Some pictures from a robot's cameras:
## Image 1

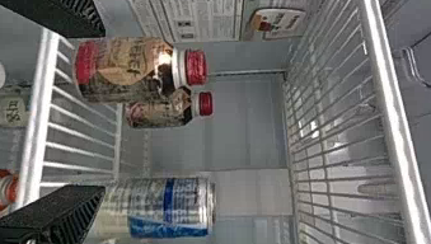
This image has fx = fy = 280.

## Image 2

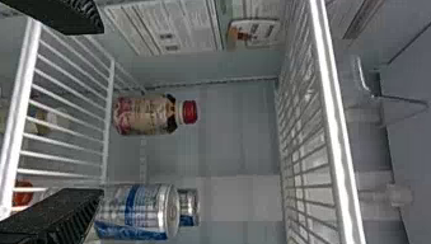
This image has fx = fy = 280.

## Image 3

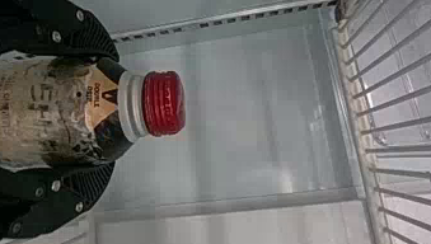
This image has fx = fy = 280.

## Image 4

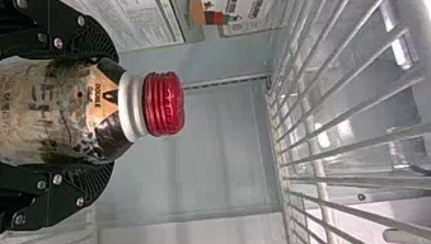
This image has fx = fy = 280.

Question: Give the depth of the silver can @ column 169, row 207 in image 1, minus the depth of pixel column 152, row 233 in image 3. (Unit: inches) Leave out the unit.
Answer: -1.9

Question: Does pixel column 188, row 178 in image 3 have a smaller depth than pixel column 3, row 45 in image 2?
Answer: yes

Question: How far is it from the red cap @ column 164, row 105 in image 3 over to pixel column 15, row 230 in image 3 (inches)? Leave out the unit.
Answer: 3.0

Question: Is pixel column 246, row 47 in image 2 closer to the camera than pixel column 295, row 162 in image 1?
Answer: yes

